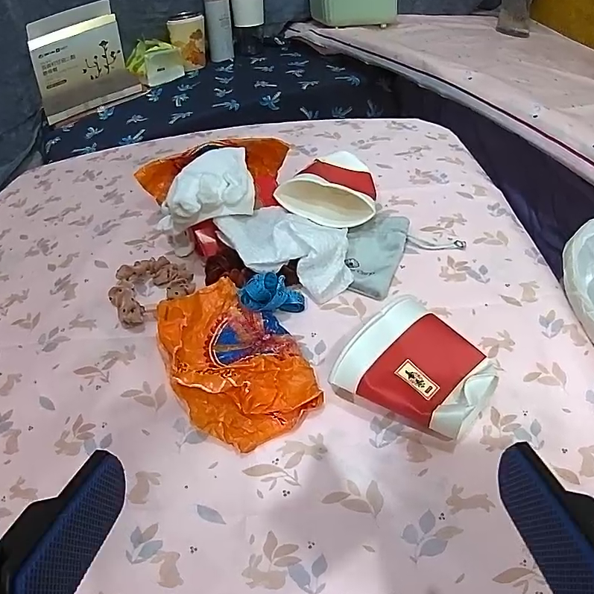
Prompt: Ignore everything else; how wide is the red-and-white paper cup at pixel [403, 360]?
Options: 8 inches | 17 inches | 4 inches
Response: 4 inches

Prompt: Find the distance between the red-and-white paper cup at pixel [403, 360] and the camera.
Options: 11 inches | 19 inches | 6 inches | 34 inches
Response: 11 inches

